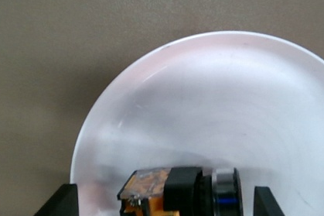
How far must the end effector travel sideways and vertically to aim directly at the pink plate at <264, 98>?
A. left: 0.058 m; down: 0.048 m B. right: 0.058 m; down: 0.048 m C. left: 0.058 m; up: 0.048 m D. right: 0.058 m; up: 0.048 m
Answer:
D
What is the lateral distance, with direction, from the gripper tips to the small black-and-orange switch at <178, 202>? (Unit: m)
Answer:
Right: 0.006 m
Estimate the distance between the camera and the pink plate at <264, 98>.
A. 0.040 m B. 0.019 m C. 0.185 m D. 0.087 m
Answer:
C
